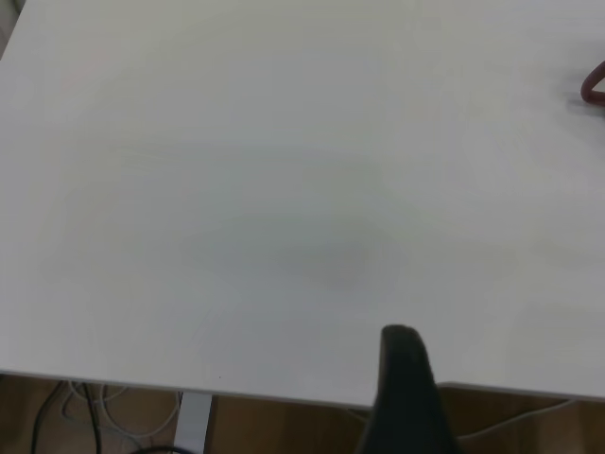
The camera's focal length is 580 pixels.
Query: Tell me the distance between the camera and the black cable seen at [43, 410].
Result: 61.7 inches
